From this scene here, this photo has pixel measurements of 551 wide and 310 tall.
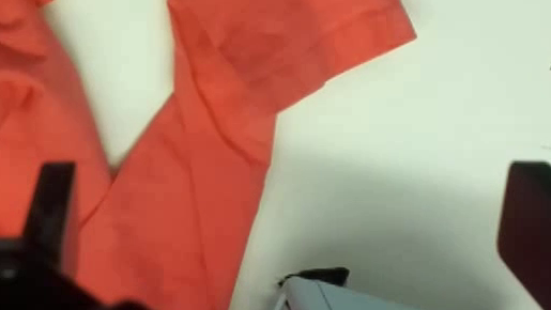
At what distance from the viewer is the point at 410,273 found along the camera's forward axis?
0.531 metres

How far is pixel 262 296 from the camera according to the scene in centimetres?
51.6

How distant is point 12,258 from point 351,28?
1.130ft

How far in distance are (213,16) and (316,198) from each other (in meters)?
0.139

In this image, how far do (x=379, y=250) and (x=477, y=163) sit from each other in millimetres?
81

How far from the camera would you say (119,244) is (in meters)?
0.466

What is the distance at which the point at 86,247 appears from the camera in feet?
1.512

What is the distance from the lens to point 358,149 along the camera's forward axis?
1.605 feet

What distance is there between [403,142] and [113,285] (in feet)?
0.640

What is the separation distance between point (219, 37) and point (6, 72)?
0.114 meters

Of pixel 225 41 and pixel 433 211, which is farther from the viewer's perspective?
pixel 433 211

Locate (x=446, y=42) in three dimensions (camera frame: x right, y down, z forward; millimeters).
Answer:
(97, -66, 474)

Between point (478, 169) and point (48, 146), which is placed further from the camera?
point (478, 169)

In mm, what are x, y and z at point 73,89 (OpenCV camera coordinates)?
(-109, -35, 415)

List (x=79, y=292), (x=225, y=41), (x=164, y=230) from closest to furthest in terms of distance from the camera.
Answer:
(x=79, y=292), (x=225, y=41), (x=164, y=230)

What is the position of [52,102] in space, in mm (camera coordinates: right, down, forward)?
(-116, -27, 397)

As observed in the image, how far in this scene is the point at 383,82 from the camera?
0.476m

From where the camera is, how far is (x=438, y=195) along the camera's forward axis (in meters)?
0.513

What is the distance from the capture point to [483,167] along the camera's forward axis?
0.513 meters

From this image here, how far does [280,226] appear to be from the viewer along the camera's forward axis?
49.9 cm

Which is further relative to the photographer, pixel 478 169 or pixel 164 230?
pixel 478 169

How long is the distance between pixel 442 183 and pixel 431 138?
31 mm

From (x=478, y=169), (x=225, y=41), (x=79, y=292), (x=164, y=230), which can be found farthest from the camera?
(x=478, y=169)
